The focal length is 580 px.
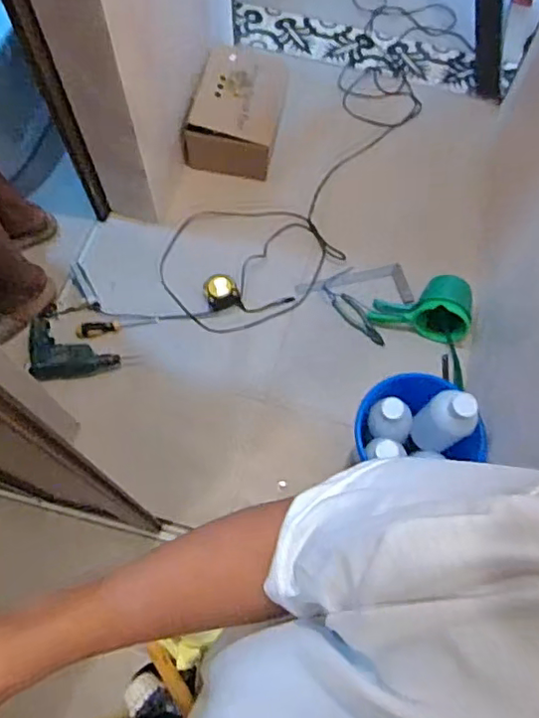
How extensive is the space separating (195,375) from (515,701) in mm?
1336

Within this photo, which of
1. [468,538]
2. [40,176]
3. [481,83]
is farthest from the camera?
[481,83]

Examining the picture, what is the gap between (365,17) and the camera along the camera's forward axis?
79.12 inches

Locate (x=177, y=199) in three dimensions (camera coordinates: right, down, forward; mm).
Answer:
(-260, -452, 1627)

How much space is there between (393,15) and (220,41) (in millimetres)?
752

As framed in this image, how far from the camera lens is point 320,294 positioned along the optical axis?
1.53 metres

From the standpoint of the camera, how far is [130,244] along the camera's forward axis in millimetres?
1602

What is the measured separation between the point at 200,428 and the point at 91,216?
0.69m

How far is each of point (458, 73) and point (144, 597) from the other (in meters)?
2.02

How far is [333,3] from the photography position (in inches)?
79.98

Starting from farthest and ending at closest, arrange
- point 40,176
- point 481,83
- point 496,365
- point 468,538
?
point 481,83 → point 40,176 → point 496,365 → point 468,538

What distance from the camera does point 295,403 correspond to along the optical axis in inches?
57.68

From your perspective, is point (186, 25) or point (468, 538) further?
point (186, 25)

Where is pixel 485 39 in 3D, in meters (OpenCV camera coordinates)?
(0.658, -0.975, 1.726)

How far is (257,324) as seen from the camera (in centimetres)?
151.9

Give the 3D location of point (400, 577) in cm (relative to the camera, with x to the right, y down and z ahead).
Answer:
(5.2, 8.6, 22.9)

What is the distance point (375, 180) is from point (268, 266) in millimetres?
441

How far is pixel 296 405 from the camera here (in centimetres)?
146.3

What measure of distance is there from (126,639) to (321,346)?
1179 mm

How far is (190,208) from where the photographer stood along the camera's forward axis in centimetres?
163.6

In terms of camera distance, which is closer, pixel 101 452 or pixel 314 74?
pixel 101 452

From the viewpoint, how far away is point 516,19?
194.7 centimetres

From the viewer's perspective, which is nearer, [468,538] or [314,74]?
[468,538]
